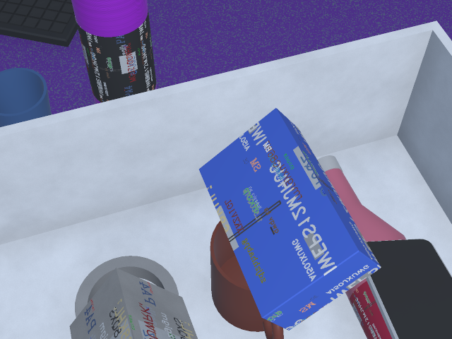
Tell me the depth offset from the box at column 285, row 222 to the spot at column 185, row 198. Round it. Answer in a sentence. Along the viewing axis, the spot at column 185, row 198 lies beyond the box at column 285, row 222 by 21 cm.
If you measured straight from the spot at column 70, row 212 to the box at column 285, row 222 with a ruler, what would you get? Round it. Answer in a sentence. The spot at column 70, row 212 and the box at column 285, row 222 sit about 27 cm from each other.
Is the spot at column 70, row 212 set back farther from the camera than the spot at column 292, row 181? Yes
